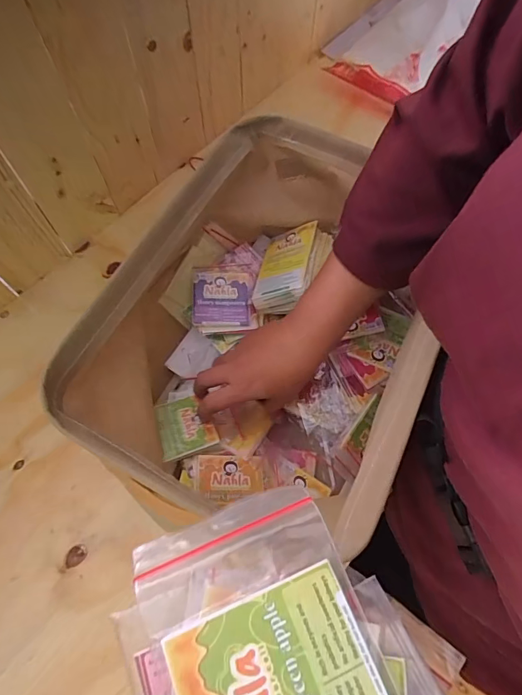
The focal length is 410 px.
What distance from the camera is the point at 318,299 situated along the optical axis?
1.136 ft

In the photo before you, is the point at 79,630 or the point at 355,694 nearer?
the point at 355,694

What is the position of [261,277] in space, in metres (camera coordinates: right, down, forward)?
(0.001, -0.079, 0.462)

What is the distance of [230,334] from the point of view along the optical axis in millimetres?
464

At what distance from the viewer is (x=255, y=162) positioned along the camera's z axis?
0.436 meters

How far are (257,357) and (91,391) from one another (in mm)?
145

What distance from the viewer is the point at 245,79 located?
63.1 centimetres

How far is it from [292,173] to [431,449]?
0.323 m

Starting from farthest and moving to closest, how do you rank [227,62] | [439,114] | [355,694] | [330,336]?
[227,62] > [330,336] > [439,114] > [355,694]

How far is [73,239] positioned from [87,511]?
33.0 cm

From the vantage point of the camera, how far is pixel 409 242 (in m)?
0.309

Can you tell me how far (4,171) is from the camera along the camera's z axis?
406 millimetres

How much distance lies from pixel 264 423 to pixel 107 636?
0.776 feet

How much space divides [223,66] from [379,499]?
599mm

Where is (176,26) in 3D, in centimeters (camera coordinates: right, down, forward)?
(-9.4, -36.0, 46.0)

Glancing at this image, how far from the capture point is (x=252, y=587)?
146 mm

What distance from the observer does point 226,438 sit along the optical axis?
1.334 feet

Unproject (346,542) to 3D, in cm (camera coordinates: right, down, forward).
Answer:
(5.3, 12.1, 25.4)

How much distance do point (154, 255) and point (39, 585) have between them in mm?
327

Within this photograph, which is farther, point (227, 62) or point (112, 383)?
point (227, 62)

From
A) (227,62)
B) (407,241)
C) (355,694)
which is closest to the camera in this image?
(355,694)

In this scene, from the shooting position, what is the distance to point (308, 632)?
0.457 feet
